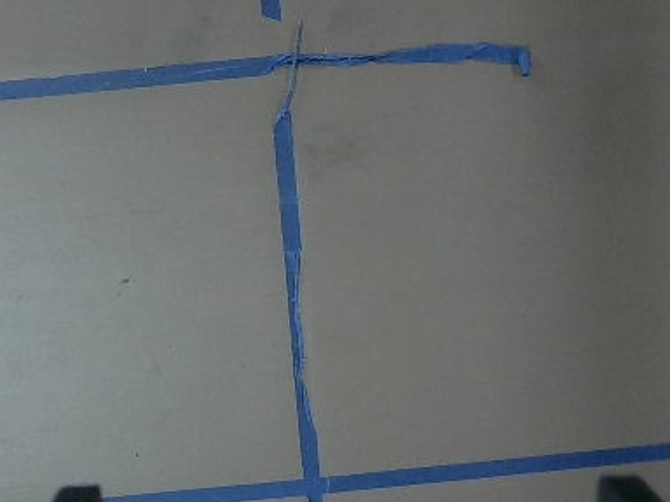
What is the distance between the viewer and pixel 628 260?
46.3 cm

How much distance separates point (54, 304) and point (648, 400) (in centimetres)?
33.9

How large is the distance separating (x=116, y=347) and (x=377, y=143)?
18.3 cm

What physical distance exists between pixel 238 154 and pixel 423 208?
10.5 centimetres

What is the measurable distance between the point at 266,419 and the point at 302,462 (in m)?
0.03

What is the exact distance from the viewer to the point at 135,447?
0.46m

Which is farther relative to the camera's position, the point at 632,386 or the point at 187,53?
the point at 632,386

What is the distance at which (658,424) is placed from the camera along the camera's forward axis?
0.48m

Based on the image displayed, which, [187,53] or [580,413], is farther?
[580,413]

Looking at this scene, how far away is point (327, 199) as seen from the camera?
1.451ft

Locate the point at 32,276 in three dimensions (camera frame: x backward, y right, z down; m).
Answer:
(-0.436, -0.166, 0.014)

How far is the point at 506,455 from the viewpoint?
478 mm

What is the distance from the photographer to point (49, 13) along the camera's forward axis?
16.19 inches

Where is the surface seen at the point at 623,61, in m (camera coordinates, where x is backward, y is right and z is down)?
(-0.442, 0.155, -0.102)

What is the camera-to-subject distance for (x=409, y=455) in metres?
0.47

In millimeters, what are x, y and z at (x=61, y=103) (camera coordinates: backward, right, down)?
(-420, -145, -78)

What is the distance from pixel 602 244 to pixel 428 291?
3.93 inches

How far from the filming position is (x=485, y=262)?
0.46 metres

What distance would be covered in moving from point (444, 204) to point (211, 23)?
159mm

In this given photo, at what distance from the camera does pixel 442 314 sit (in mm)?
459

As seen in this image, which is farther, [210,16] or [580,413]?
[580,413]
